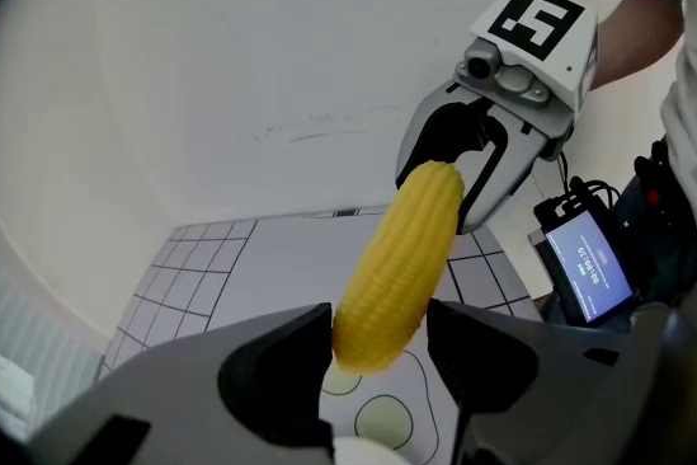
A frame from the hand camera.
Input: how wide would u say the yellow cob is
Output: approx. 1.6 in
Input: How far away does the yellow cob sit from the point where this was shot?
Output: approx. 3.6 in
